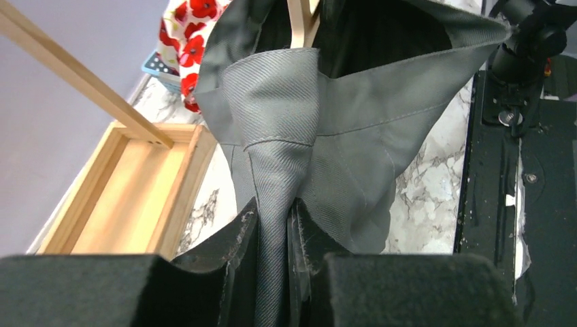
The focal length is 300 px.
Prompt: right shift needed to reach the grey cloth at [303, 159]? Yes or no?
Response: Yes

